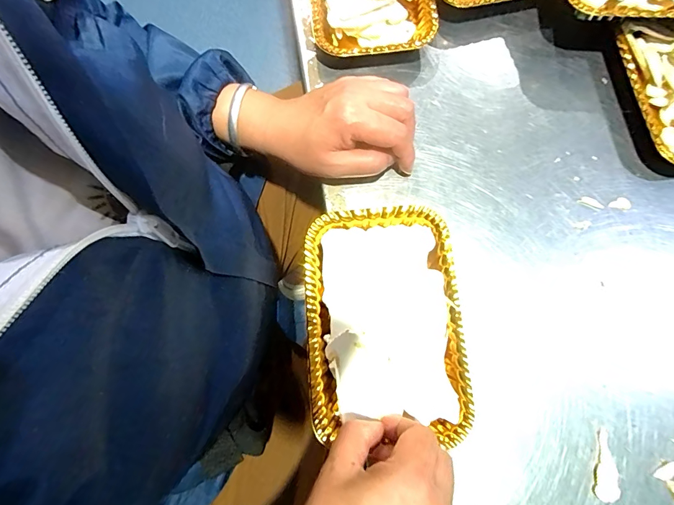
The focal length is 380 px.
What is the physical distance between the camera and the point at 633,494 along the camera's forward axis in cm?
28.7

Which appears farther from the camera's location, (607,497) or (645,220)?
(645,220)

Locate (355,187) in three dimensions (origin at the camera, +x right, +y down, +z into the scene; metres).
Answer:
(0.017, -0.060, 0.353)

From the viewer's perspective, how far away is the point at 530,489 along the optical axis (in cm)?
29.5

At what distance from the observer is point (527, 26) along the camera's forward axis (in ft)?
1.302

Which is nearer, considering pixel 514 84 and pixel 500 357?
pixel 500 357

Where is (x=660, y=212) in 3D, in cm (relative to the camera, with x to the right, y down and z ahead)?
(29.5, -3.7, 34.8)

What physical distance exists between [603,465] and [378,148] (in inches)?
12.07

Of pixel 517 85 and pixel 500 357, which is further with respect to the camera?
pixel 517 85

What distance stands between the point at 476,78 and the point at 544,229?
16.4cm

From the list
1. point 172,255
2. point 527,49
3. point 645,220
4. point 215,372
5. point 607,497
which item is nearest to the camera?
point 172,255

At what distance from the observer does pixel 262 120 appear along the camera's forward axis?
1.113 ft

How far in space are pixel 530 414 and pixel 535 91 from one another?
30.2 centimetres

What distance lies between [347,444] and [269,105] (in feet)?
0.928

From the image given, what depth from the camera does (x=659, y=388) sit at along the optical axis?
1.015 feet

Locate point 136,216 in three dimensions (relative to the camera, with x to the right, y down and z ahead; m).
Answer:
(-0.089, -0.016, 0.170)

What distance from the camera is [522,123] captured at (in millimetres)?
370

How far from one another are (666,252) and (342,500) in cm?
34.5

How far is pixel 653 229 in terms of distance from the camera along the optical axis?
1.127 feet

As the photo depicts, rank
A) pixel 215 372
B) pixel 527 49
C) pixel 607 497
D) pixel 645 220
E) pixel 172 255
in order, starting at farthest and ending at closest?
pixel 527 49 > pixel 645 220 > pixel 607 497 > pixel 215 372 > pixel 172 255

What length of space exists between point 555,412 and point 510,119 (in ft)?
0.872

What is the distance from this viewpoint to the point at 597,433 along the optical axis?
0.301 metres

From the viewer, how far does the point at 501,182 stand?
35.3 cm
